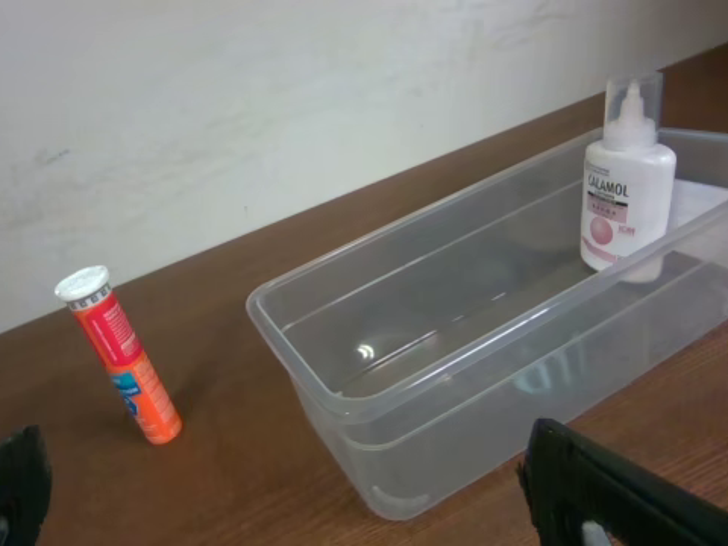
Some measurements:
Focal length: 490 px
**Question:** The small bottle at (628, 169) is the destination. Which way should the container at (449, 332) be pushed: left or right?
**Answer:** right

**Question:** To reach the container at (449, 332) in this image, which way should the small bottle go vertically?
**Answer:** down

